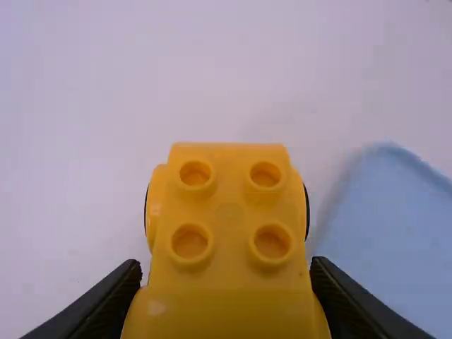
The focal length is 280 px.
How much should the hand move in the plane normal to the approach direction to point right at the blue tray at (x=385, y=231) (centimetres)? Right by 11.7 centimetres, then down by 5.6 centimetres.
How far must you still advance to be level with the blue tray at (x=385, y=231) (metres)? 0.096 metres.
